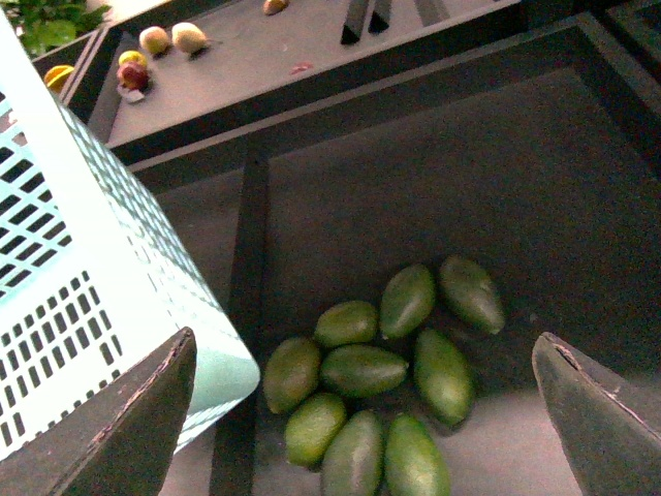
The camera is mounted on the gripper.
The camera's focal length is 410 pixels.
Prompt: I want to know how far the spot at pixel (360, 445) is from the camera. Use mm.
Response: 401

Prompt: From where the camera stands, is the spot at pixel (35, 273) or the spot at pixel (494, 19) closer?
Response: spot at pixel (35, 273)

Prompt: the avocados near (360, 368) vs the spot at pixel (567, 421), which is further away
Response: avocados near (360, 368)

